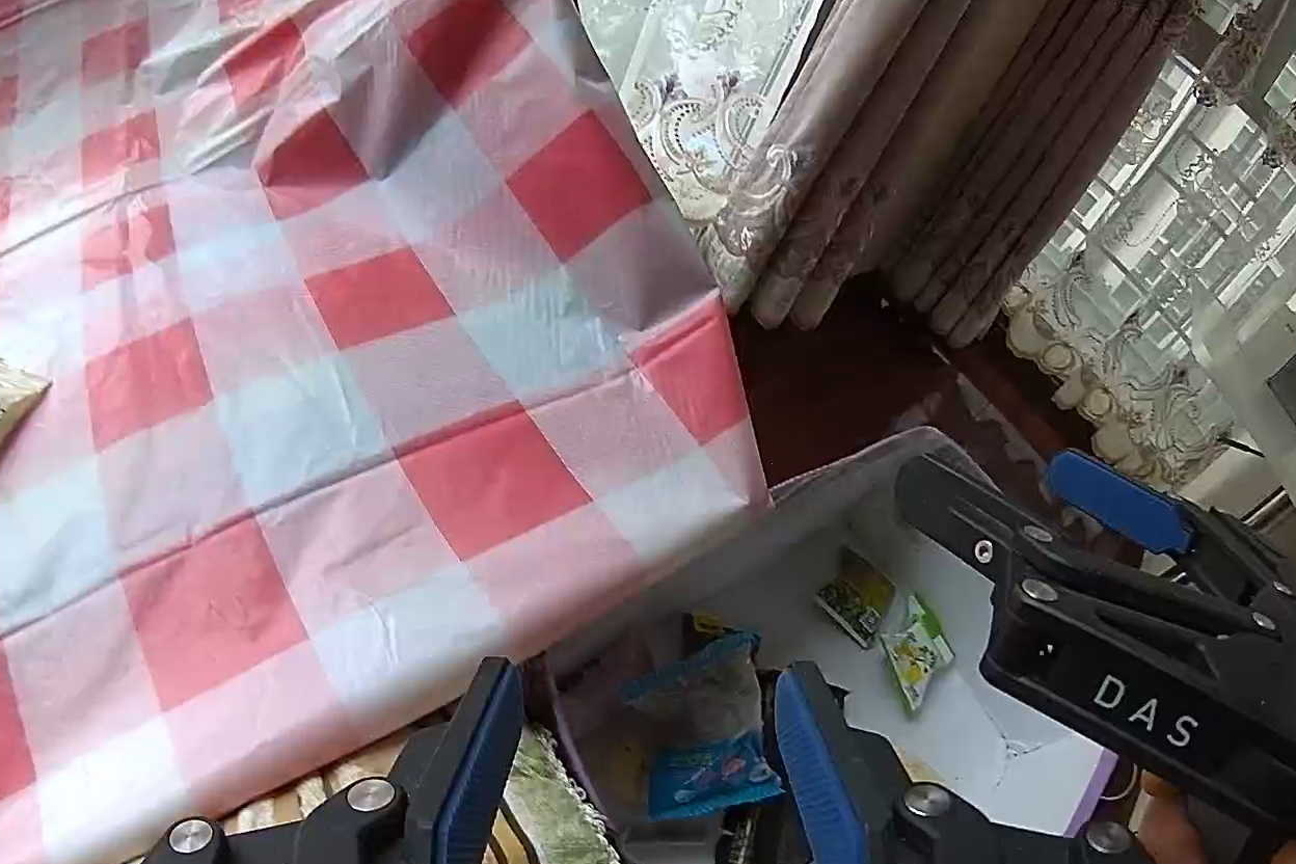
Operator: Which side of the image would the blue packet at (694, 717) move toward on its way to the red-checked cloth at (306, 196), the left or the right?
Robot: left
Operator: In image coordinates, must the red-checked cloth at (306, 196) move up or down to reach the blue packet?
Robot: down
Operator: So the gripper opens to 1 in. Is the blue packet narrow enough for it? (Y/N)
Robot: N
